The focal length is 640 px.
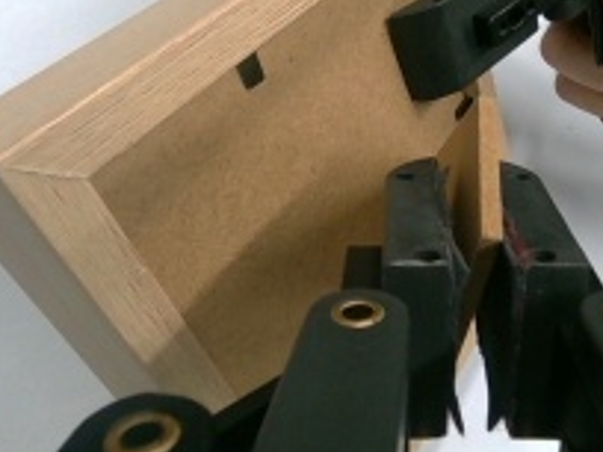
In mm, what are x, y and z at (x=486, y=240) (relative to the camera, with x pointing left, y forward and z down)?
(-24, 82, 2)

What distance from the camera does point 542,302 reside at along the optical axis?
7.3 centimetres

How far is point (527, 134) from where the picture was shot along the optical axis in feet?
0.985

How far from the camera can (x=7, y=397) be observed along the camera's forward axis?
0.163 metres

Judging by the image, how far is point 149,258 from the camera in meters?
0.113

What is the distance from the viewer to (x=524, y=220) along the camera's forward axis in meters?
0.083

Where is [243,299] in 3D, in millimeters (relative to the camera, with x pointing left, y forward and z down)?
(11, 129, 14)

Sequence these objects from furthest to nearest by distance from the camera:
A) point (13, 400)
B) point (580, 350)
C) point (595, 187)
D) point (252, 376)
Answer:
point (595, 187), point (13, 400), point (252, 376), point (580, 350)

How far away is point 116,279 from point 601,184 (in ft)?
0.888

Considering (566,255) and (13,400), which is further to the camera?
(13,400)

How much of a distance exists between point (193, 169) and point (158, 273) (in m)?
0.019

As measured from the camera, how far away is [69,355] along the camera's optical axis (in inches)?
6.80

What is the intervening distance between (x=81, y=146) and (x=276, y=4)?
0.044 metres

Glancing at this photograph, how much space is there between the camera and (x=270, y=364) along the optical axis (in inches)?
5.36

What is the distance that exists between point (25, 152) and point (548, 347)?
0.232 feet

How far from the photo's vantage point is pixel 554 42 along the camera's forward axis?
0.708 feet

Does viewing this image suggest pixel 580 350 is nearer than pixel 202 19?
Yes

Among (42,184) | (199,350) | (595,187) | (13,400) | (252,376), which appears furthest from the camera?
(595,187)

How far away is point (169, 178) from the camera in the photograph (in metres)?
0.113

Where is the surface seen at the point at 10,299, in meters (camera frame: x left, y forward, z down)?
(0.072, 0.175, 0.018)

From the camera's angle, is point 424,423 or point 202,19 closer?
point 424,423

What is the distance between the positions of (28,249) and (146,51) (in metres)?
0.034

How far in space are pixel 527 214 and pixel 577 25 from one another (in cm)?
15.7
